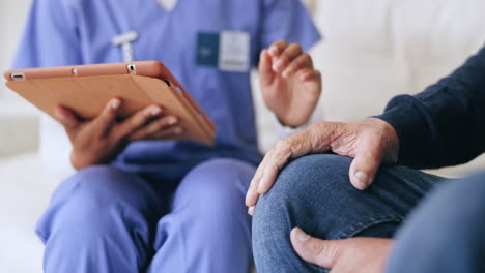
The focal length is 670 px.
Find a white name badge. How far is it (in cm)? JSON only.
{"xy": [234, 51], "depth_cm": 104.2}
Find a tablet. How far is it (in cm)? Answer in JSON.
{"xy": [110, 86], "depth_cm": 77.0}
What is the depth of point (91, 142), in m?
0.90
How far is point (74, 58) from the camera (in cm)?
101.5
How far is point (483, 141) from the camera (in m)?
0.79
